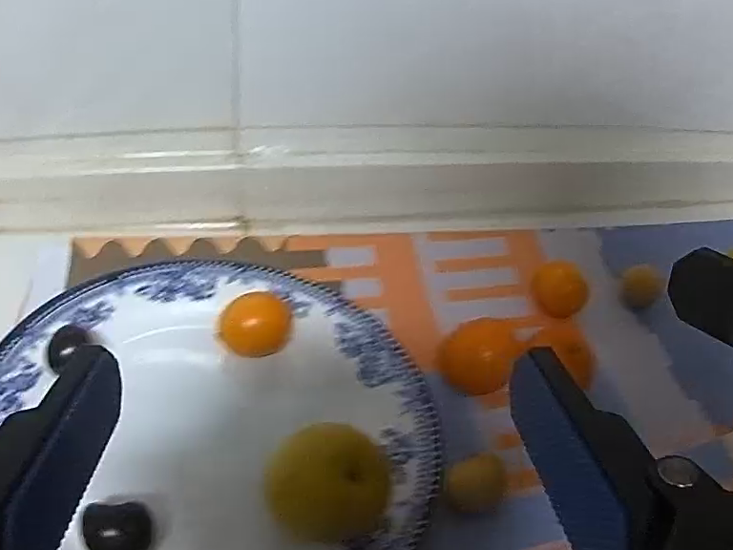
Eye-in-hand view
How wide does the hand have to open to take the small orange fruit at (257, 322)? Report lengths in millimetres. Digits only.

37

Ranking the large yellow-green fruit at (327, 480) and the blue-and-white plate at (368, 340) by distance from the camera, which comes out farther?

blue-and-white plate

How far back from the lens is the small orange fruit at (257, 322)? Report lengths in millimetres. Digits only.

276

